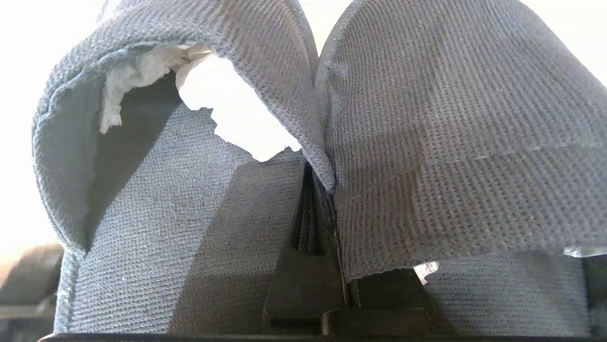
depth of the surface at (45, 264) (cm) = 40.7
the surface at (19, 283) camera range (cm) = 38.4
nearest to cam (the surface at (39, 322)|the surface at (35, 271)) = surface at (39, 322)
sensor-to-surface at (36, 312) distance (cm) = 35.4
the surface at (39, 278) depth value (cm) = 39.1
